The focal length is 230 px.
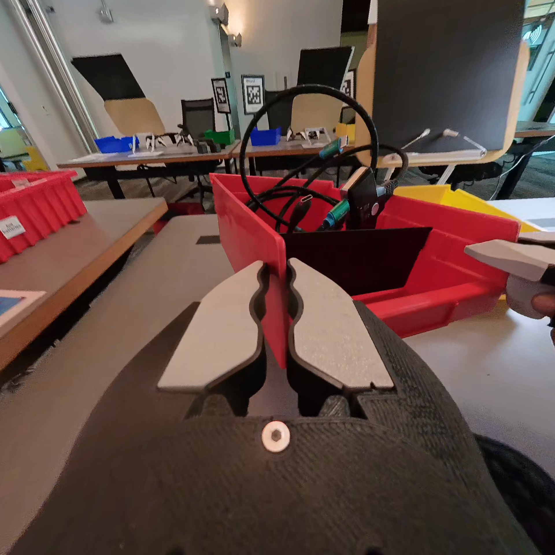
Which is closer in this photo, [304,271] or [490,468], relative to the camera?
[304,271]

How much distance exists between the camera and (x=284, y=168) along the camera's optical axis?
1.713m

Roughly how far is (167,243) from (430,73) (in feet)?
2.266

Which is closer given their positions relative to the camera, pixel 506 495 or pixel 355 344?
pixel 355 344

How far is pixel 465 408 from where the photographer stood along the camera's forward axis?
247mm

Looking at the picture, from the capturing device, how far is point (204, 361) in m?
0.070

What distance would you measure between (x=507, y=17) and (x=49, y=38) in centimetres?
540.8

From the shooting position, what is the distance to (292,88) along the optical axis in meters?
0.210

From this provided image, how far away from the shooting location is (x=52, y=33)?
3254mm

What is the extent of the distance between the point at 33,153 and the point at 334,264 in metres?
6.476

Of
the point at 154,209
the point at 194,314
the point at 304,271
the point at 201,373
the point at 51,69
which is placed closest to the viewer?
the point at 201,373

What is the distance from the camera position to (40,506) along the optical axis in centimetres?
19.9

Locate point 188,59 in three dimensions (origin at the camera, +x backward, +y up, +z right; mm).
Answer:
(-3554, 3329, -1357)

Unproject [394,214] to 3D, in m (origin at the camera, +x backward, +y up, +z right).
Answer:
(-0.292, 0.079, 0.146)

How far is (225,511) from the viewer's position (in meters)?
0.040

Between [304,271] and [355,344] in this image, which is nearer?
[355,344]

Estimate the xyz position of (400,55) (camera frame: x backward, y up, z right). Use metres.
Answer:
(-0.477, 0.455, 0.251)

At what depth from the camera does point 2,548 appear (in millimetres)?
180

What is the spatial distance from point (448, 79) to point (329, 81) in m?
1.218

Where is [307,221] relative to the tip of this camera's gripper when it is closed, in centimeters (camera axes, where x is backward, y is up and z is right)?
(-23.9, 8.3, 5.0)

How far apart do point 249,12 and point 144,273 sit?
18.185 feet

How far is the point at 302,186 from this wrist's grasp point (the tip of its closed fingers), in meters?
0.221

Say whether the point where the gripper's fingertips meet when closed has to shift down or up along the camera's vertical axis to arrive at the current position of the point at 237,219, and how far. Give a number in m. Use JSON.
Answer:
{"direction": "up", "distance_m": 0.039}

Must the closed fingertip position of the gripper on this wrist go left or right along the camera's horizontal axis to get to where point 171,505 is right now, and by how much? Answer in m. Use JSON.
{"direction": "left", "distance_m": 0.018}

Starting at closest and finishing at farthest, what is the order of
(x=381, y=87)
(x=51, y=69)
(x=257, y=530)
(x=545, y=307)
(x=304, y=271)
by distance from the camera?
(x=257, y=530) → (x=304, y=271) → (x=545, y=307) → (x=381, y=87) → (x=51, y=69)

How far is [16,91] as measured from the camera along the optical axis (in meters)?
3.293

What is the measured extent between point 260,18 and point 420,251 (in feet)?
18.579
